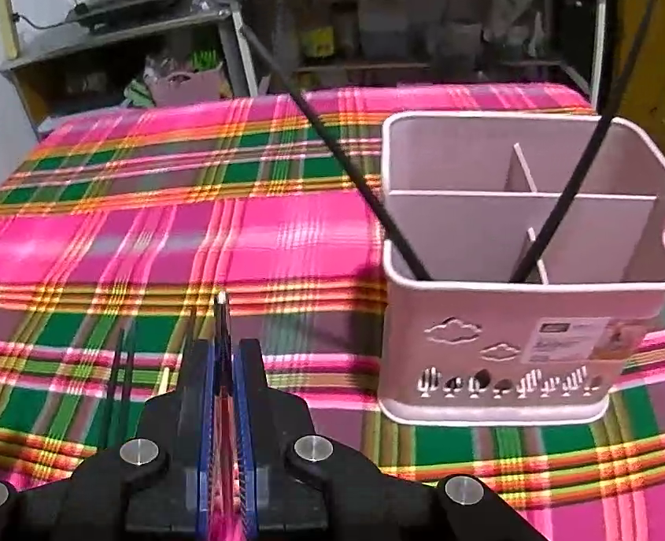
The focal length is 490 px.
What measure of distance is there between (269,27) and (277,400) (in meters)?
1.515

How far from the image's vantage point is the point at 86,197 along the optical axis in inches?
18.48

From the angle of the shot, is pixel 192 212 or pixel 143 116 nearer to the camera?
pixel 192 212

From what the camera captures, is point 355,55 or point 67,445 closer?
point 67,445

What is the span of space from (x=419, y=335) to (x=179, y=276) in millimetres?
219

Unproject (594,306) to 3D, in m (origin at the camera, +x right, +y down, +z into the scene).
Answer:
(0.120, 0.018, 0.196)

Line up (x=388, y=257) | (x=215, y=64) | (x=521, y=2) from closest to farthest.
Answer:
(x=388, y=257), (x=215, y=64), (x=521, y=2)

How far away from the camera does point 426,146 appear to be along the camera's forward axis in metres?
0.257

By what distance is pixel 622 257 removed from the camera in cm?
23.2

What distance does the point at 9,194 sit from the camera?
1.622 ft

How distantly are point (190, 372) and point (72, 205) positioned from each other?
0.444 meters

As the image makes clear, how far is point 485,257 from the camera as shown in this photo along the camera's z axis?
0.242 m

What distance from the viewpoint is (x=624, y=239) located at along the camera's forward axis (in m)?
0.225

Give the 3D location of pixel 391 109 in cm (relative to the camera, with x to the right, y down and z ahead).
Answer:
(7.5, -18.6, 55.2)

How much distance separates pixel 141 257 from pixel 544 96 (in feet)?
1.721

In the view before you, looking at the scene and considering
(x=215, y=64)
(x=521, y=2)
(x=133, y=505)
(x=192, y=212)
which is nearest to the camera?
(x=133, y=505)

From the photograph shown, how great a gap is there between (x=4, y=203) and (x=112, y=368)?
328 mm

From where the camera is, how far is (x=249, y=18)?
120.4cm

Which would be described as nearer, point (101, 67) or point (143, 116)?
point (143, 116)

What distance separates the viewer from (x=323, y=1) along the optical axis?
53.78 inches

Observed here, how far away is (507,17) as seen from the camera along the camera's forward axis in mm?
1344

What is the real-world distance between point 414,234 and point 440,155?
0.055 meters

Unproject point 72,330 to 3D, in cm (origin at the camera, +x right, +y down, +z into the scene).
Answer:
(-19.8, 5.0, 33.5)
